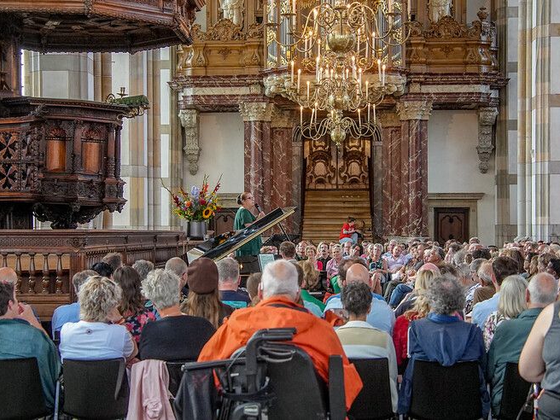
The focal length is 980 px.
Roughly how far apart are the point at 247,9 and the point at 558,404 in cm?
2490

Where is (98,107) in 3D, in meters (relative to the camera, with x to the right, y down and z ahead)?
(-2.02, -1.14, 10.90)

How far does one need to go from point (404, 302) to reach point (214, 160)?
21.7m

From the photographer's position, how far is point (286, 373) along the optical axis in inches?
165

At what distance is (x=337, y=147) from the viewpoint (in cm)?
2929

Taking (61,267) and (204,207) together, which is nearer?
(61,267)

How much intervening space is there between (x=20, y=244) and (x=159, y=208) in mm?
16117

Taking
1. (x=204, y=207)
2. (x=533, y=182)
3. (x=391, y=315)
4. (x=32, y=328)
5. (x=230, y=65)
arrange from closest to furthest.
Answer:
(x=32, y=328) < (x=391, y=315) < (x=204, y=207) < (x=533, y=182) < (x=230, y=65)

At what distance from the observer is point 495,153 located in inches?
1130

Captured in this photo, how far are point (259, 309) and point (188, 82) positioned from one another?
23.2 meters

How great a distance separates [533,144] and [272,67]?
7.55 metres

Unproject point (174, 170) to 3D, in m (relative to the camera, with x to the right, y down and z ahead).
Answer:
(-3.11, -1.17, 28.85)

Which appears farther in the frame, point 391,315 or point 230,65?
point 230,65

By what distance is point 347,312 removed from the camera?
19.7 ft

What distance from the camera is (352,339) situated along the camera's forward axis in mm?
5814

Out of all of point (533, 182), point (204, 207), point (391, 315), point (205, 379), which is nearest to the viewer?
point (205, 379)

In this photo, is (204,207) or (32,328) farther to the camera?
(204,207)

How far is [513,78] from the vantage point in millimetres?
27866

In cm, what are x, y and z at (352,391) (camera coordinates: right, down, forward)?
(34, 84, 451)

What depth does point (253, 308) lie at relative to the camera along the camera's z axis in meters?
4.53

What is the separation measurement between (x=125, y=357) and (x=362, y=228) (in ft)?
73.5

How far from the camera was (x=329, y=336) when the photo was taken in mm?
4444

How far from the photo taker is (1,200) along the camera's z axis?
10268mm
